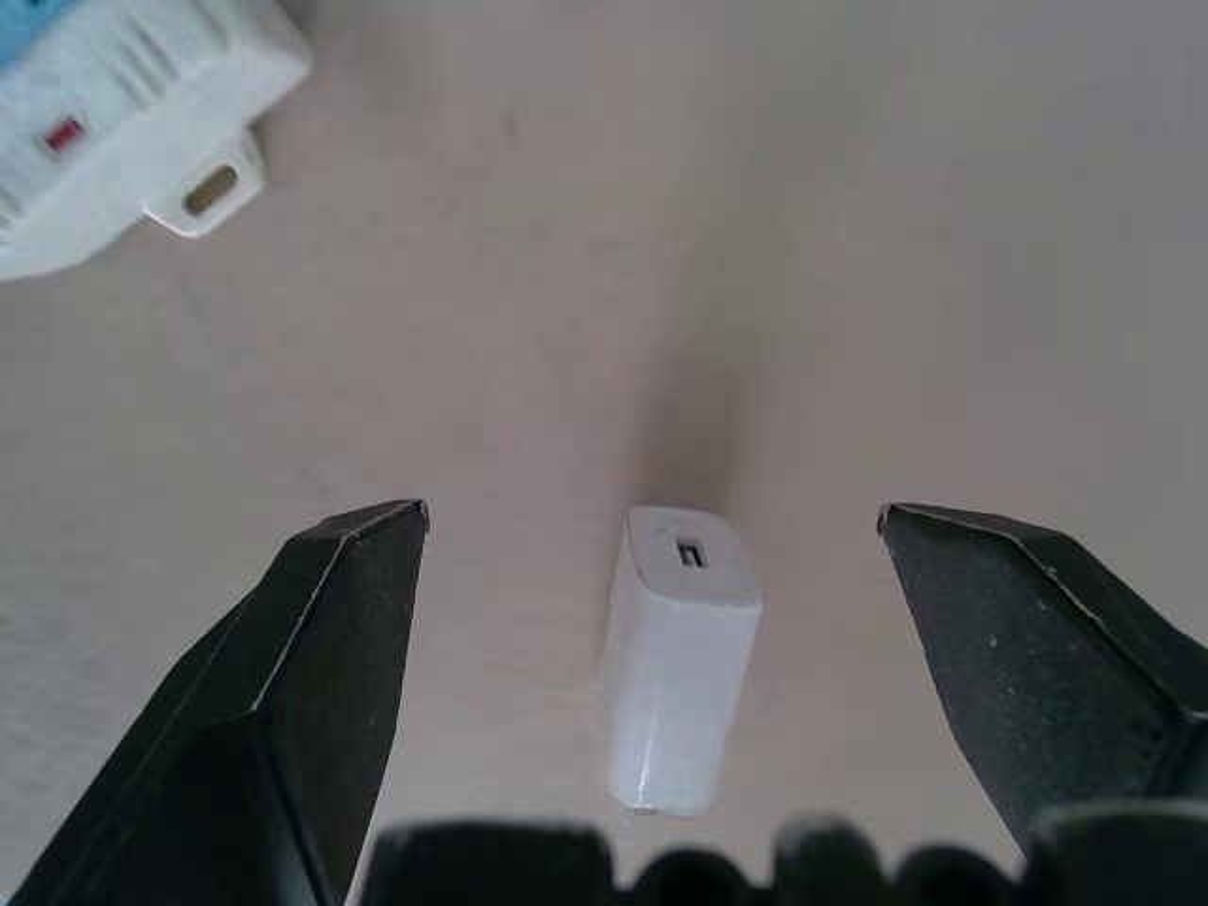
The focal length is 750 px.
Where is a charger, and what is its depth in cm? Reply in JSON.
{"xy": [680, 652], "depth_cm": 13.3}
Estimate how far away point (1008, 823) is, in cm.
7.7
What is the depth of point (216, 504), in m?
0.155
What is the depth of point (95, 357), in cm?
14.1
